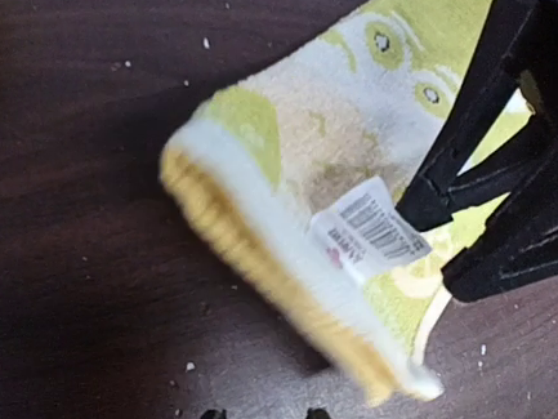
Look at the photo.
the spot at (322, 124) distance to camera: 17 cm
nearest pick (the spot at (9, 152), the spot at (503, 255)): the spot at (503, 255)
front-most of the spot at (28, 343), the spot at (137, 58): the spot at (28, 343)
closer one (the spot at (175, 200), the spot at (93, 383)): the spot at (93, 383)
